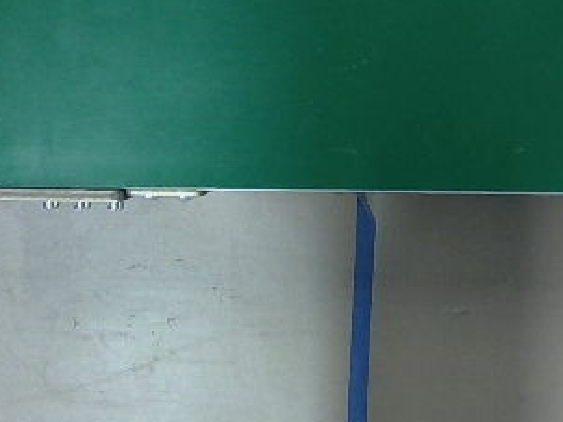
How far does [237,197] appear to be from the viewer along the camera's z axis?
44.6cm

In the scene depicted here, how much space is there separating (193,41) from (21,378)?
21.3 cm

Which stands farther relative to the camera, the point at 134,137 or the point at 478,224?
the point at 478,224

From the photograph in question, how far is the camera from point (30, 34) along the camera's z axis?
0.373 meters

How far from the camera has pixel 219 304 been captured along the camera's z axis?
0.453 metres

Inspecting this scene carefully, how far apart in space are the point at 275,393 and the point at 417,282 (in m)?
0.097

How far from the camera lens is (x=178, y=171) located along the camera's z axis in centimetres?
37.5

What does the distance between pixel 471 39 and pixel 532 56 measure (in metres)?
0.027

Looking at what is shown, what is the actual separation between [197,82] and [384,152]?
8.6cm

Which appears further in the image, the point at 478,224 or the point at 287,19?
the point at 478,224

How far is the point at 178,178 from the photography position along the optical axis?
375 millimetres

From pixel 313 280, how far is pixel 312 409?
2.80 inches

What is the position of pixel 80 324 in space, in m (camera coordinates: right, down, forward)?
(-0.106, 0.061, 0.458)

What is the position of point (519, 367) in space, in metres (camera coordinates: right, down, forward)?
(0.127, 0.083, 0.449)

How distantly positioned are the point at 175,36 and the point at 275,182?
0.075m

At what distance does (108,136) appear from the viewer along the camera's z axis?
375 millimetres

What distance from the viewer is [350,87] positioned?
0.369 metres

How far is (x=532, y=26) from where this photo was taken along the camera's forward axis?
36.4cm

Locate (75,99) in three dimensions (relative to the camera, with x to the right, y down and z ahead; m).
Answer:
(-0.088, -0.048, 0.375)

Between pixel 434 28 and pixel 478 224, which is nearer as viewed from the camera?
pixel 434 28

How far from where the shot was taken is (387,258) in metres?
0.446
